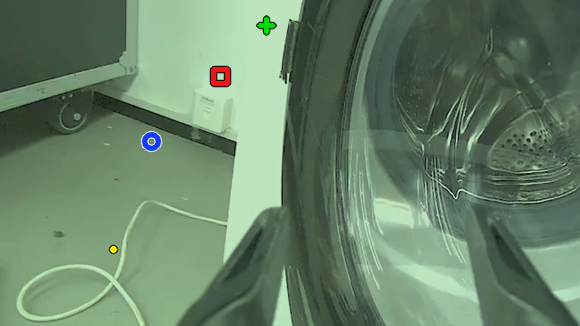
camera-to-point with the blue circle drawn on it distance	1.300 m.
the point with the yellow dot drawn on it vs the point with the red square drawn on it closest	The point with the yellow dot drawn on it.
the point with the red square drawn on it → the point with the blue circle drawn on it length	0.262 m.
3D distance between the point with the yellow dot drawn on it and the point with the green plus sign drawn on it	0.575 m.
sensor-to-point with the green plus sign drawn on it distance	0.498 m.
